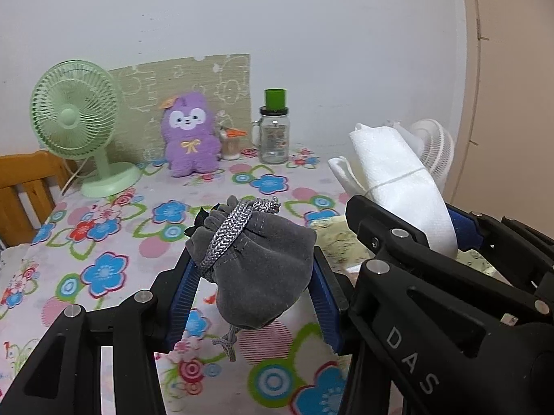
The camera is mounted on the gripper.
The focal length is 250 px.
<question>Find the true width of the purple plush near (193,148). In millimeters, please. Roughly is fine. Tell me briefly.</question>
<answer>The purple plush near (193,148) has a width of 127 mm.</answer>
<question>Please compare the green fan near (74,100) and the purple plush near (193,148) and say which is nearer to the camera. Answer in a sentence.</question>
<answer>Of the green fan near (74,100) and the purple plush near (193,148), the shallower in depth is the green fan.</answer>
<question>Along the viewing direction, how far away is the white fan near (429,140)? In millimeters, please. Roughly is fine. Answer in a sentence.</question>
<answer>The white fan near (429,140) appears at a camera distance of 651 mm.</answer>
